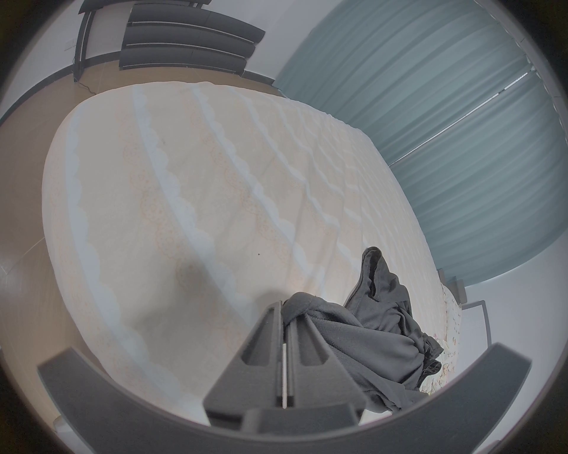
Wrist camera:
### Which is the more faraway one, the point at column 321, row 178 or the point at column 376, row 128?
The point at column 376, row 128

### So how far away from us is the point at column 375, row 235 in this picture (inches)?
Approximately 11.3 in

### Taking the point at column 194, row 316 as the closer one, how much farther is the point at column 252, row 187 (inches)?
Approximately 2.8 in

